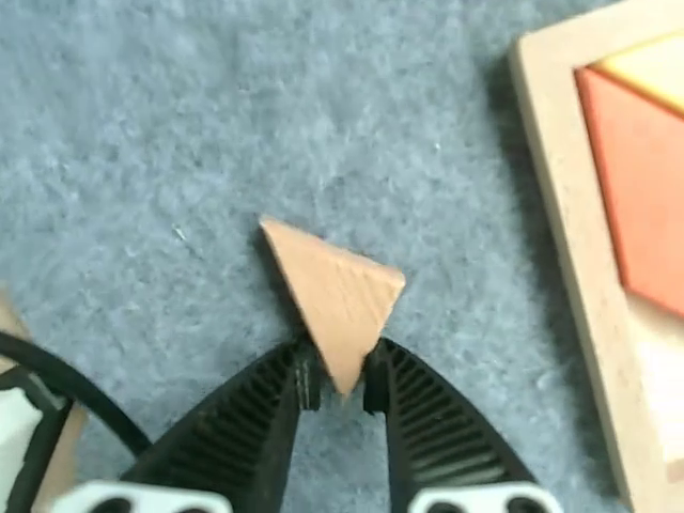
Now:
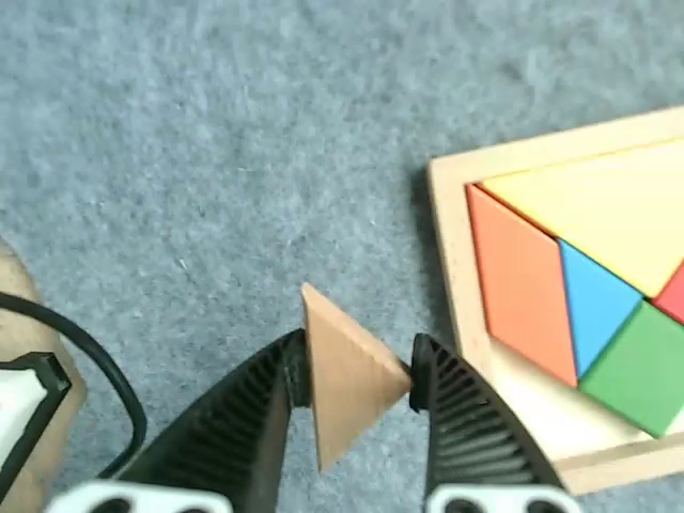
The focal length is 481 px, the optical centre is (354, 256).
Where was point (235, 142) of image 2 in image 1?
[229, 54]
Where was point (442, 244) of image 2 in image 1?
[545, 162]
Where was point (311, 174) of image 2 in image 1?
[341, 86]
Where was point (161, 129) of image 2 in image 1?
[126, 50]
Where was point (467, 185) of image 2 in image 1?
[577, 69]
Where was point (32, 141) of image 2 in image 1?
out of view
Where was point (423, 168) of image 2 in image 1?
[503, 55]
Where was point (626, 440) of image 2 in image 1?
out of view
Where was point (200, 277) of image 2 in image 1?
[207, 249]
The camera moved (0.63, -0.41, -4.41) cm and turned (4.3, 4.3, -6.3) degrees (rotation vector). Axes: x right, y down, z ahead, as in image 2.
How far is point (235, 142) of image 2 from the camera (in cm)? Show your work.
Same point in image 1: (229, 54)
Lens distortion: small
Corrected for the turn = (229, 54) rotated by (-4.3, -4.3, 6.3) degrees = (215, 77)
Parallax in y = 77 - 142 = -65 px
Pixels from centre = 77 - 256 = -179 px
Depth = (focal length * move down - pixels from centre * move ahead) / parallax = (481 * (-0.41) - (-179) * (-4.41)) / (-65) = (-197.21 - 789.39) / (-65) = -986.6 / (-65) = 15.2 cm
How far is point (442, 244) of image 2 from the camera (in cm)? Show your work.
Same point in image 1: (545, 162)
Lens distortion: small
Corrected for the turn = (545, 162) rotated by (-4.3, -4.3, 6.3) degrees = (510, 220)
Parallax in x = 510 - 442 = 68 px
Pixels from centre = 510 - 354 = 156 px
Depth = (focal length * move right - pixels from centre * move ahead) / parallax = (481 * 0.63 - 156 * (-4.41)) / 68 = (303.03 - (-687.96)) / 68 = 990.99 / 68 = 14.6 cm
